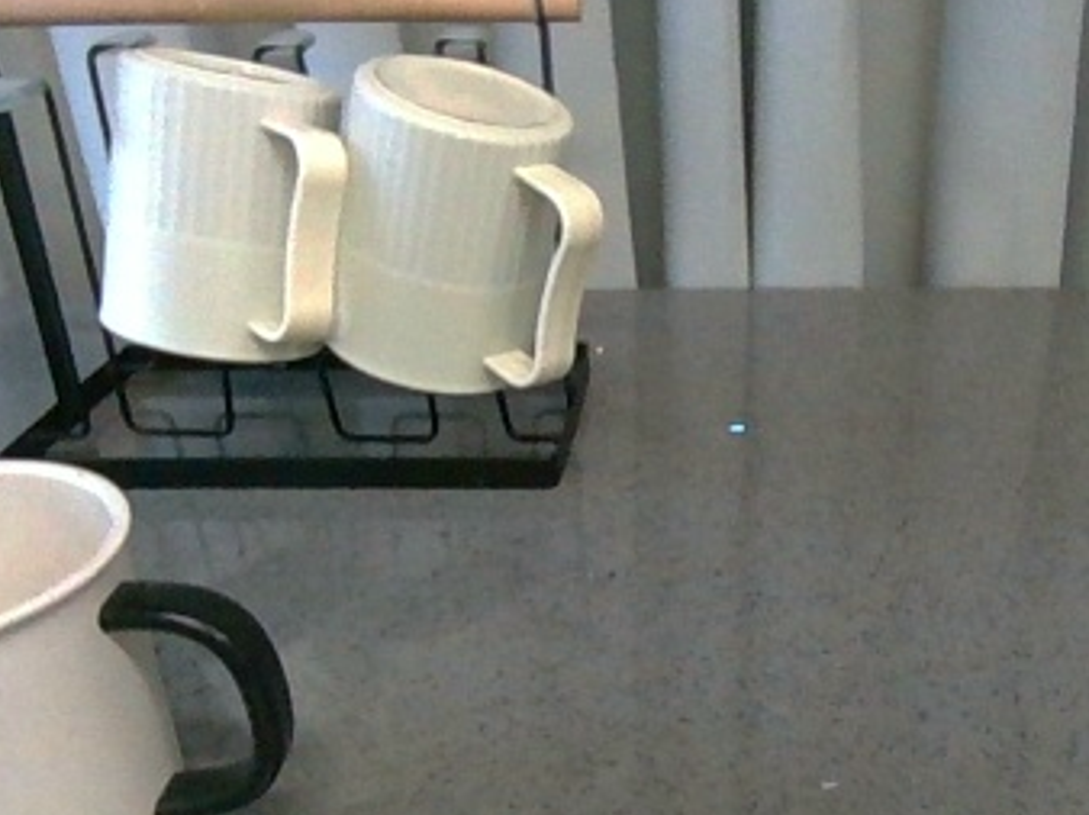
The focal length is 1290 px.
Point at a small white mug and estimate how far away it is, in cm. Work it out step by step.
Pixel: (227, 156)
Edge pixels: (213, 358), (233, 59)
Size in the image = √((233 − 213)² + (358 − 59)²) = 300 px
Actual size ≈ 10.3 cm
Depth = focal length × actual size ÷ size in the image = 1290 × 10.3 ÷ 300 = 44.3 cm
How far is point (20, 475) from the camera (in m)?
0.326
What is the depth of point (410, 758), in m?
0.363
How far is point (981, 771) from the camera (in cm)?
35.4
